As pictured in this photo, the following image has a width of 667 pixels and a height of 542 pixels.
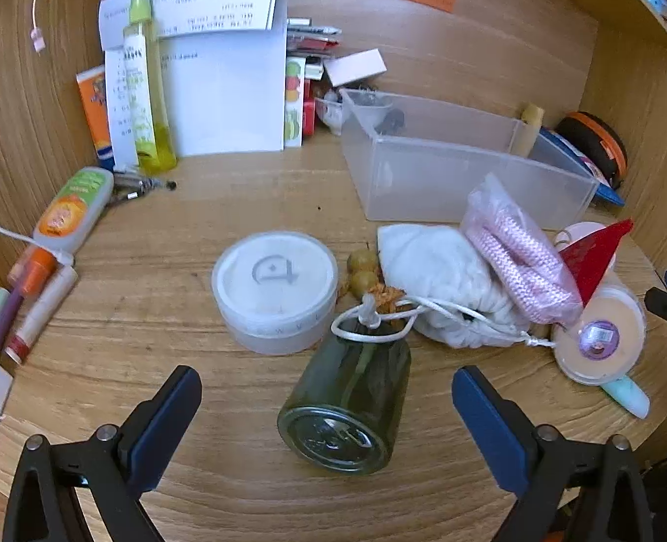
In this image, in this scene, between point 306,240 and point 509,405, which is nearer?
point 509,405

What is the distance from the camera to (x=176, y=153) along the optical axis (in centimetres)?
30.8

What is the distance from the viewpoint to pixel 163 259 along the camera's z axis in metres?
0.19

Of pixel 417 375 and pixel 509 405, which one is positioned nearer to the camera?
pixel 509 405

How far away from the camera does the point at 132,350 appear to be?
0.14 metres

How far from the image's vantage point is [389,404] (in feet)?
0.32

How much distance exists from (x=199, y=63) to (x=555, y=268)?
35.0cm

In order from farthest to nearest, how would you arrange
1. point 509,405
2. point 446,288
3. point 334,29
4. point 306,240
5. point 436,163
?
point 334,29
point 436,163
point 306,240
point 446,288
point 509,405

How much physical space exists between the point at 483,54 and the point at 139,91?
1.580ft

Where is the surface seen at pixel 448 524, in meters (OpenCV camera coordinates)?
(0.053, 0.113, 0.093)

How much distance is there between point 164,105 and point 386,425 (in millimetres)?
341

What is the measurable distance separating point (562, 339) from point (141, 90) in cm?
40.8

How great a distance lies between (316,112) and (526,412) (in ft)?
1.35

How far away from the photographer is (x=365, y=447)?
8.8cm

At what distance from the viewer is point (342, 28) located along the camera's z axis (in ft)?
1.06

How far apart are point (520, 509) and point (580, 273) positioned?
149mm

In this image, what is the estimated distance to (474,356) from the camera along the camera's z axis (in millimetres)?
160

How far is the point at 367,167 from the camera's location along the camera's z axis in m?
0.21

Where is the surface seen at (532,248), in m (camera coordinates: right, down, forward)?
(0.088, -0.011, 0.113)

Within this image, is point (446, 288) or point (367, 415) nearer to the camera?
point (367, 415)

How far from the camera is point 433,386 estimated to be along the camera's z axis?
146 millimetres

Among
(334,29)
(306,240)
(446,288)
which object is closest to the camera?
(446,288)

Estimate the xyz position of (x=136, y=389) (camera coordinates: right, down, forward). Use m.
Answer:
(-0.103, 0.061, 0.125)
